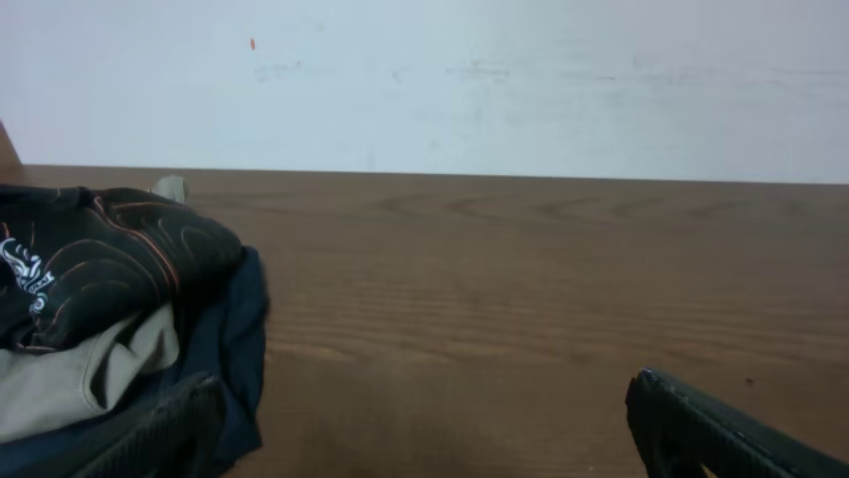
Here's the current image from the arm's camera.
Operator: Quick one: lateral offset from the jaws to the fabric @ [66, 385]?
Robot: Left by 173 mm
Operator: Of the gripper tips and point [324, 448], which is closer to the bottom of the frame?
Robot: Point [324, 448]
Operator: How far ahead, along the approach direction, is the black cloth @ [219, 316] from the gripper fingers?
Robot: 189 mm
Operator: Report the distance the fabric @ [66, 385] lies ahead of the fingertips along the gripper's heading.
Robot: 82 mm
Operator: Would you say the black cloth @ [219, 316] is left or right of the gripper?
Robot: Left
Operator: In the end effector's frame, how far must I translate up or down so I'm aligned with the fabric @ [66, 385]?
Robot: Down by 81 mm
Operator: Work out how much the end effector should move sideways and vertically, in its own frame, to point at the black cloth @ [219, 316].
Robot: Left by 154 mm and down by 118 mm
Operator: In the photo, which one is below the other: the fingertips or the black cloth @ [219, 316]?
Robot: The fingertips
